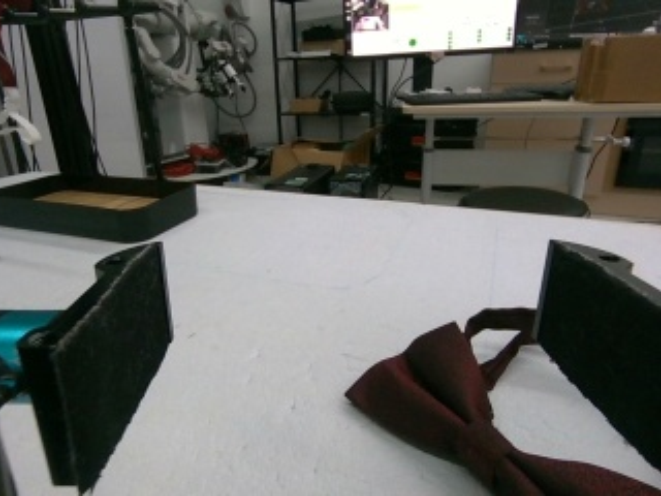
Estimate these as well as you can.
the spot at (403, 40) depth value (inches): 65
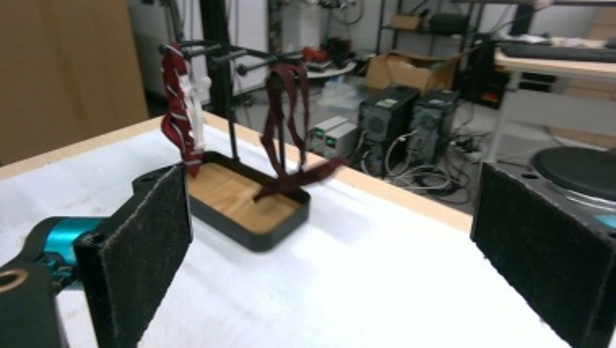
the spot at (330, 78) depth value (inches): 115
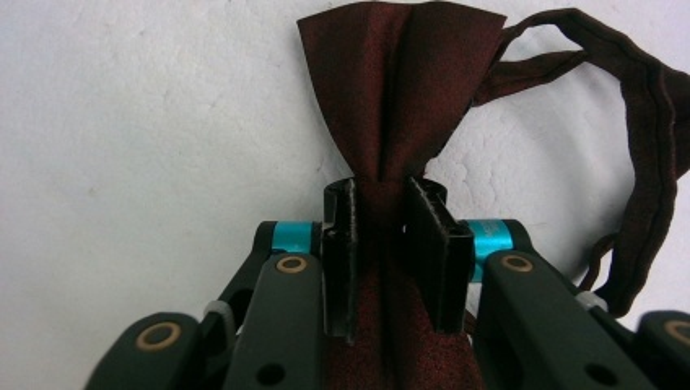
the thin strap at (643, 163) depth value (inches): 4
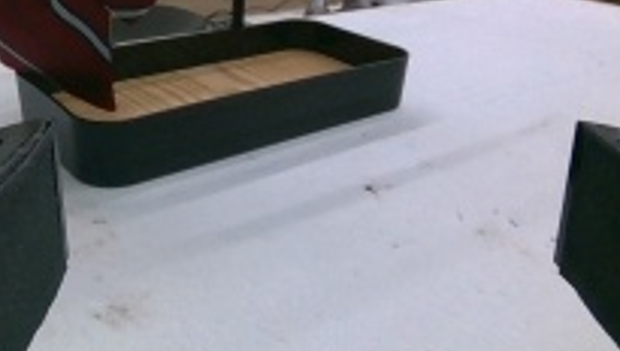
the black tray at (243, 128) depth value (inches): 12
